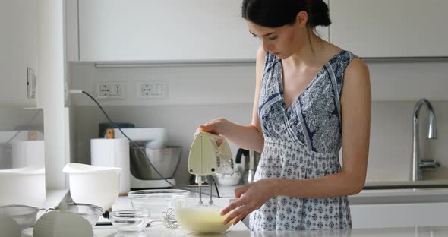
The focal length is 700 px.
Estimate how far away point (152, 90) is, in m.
3.379
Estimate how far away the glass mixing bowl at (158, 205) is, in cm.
210.2
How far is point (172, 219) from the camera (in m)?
1.862
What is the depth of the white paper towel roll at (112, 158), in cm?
300.0
